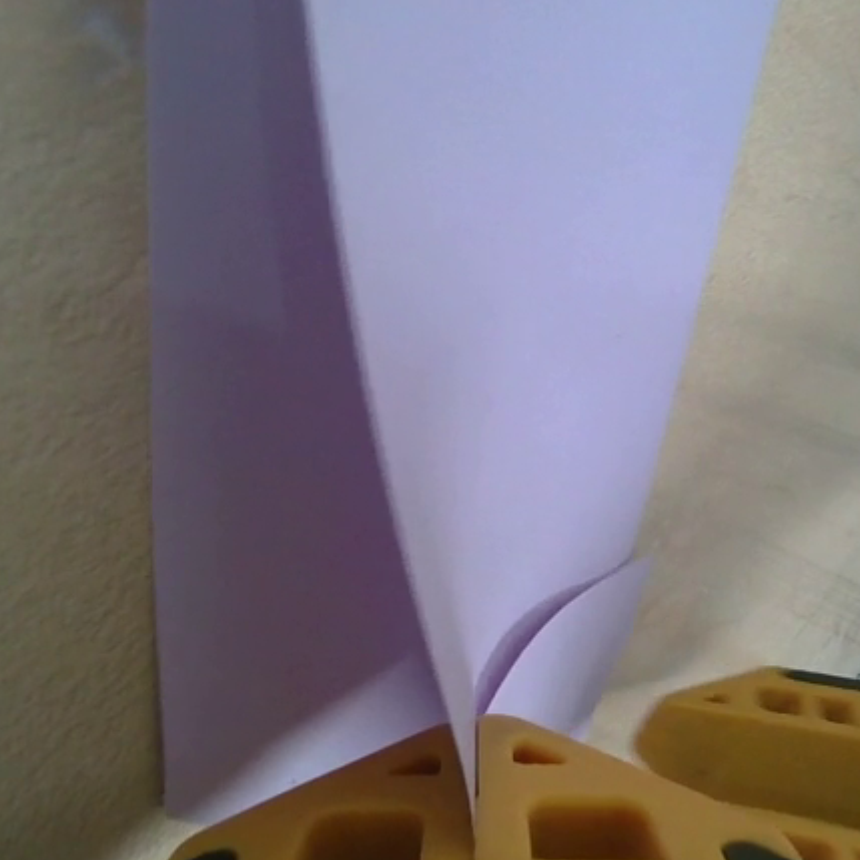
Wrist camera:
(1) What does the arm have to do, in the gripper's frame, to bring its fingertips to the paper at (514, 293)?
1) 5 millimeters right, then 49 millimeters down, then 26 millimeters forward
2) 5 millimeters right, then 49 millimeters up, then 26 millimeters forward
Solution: 2) 5 millimeters right, then 49 millimeters up, then 26 millimeters forward
